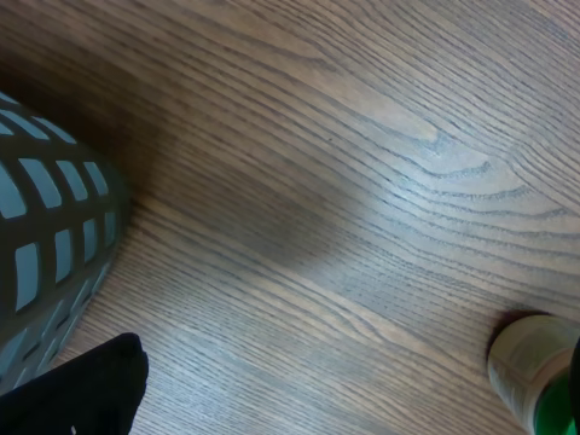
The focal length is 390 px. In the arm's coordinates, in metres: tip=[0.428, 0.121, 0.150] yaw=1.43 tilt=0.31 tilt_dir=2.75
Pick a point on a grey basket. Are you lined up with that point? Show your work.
Grey basket: at (39, 198)
Where the gripper would land: (316, 233)
Error right in the image ≈ -0.097 m
Error up in the image ≈ 0.034 m
Image right, in the arm's axes = (cos(yaw), sin(yaw)) = (cos(1.43), sin(1.43)) = (0.140, 0.990)
Image up, in the arm's axes = (-sin(yaw), cos(yaw)) = (-0.990, 0.140)
Move = error right · image right + error up · image up = -0.097 · (0.140, 0.990) + 0.034 · (-0.990, 0.140) = (-0.047, -0.091) m
Target = tip + move = (0.428, 0.121) + (-0.047, -0.091) = (0.381, 0.030) m
Distance to move = √((-0.047)² + (-0.091)²) = 0.102 m
Lined up (within 0.02 m)? 0.102 ≥ 0.02, so no
